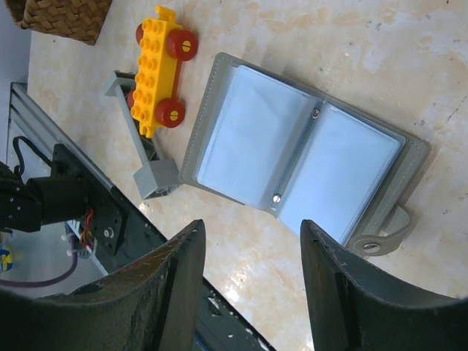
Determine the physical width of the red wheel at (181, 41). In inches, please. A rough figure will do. about 1 in
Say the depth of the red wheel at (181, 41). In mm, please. about 285 mm
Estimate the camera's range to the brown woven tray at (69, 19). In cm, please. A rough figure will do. about 35 cm
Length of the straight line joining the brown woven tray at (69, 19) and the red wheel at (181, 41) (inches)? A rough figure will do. about 7 in
